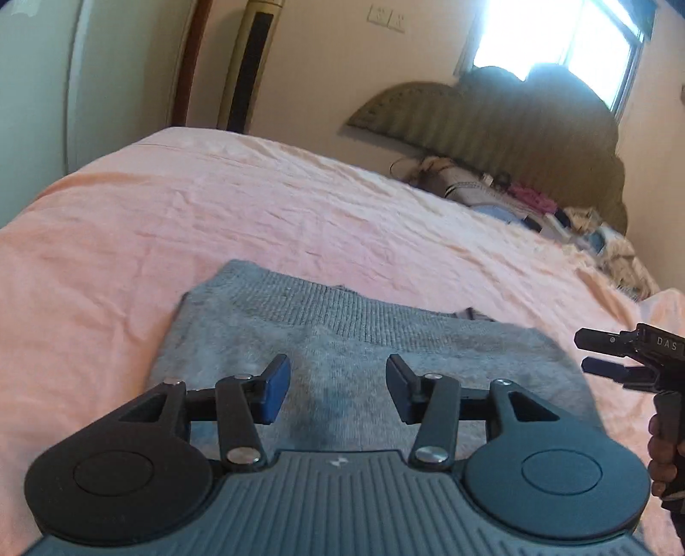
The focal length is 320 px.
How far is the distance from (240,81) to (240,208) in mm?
853

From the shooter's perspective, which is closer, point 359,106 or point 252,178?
point 252,178

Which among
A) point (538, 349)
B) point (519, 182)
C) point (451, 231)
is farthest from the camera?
point (519, 182)

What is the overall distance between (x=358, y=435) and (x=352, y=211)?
1.096 ft

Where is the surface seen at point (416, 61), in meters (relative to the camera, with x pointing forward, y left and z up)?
(1.071, -0.328, 0.931)

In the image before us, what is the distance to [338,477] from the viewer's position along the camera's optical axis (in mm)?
54

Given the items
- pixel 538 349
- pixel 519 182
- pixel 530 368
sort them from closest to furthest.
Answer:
pixel 530 368 < pixel 538 349 < pixel 519 182

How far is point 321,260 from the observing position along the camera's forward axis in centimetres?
33.5

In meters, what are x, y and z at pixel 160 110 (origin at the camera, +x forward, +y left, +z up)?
(1.005, 0.711, 0.702)

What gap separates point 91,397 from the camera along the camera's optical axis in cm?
14.2

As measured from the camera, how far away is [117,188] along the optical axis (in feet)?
1.020

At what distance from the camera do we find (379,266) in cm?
36.4

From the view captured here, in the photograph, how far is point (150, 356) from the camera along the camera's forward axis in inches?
7.15

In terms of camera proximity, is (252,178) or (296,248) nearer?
(296,248)

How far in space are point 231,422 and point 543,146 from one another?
1743 mm

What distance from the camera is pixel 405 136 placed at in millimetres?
1252

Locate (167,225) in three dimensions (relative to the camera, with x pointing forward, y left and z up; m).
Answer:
(0.293, 0.175, 0.061)

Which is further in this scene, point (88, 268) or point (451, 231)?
point (451, 231)

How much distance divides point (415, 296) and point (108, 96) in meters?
0.943

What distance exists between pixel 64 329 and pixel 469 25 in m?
1.608

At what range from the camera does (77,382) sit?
14.3cm

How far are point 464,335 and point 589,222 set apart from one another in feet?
5.494

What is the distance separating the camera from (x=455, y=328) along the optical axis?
0.297 m
